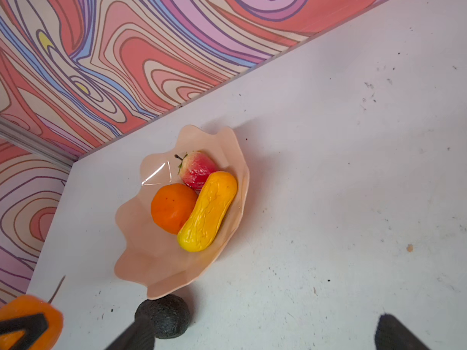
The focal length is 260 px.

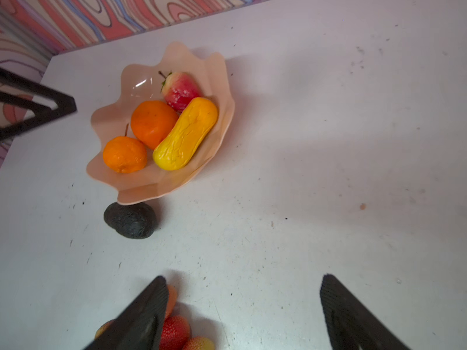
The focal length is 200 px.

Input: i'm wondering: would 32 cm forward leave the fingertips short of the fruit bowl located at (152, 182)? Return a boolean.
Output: false
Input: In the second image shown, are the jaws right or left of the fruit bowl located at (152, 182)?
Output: right
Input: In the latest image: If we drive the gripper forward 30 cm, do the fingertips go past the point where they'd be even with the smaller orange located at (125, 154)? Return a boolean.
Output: true
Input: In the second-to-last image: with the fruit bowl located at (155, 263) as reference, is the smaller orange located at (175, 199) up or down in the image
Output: up
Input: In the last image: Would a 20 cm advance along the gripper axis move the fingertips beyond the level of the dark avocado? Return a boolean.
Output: true
